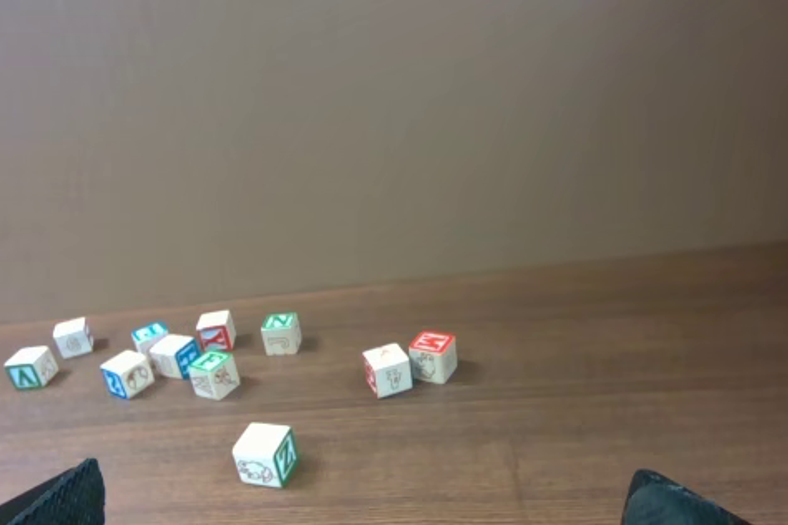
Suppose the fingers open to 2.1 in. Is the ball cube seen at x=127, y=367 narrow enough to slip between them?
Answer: yep
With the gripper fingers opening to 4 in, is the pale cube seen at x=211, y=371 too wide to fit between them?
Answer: nope
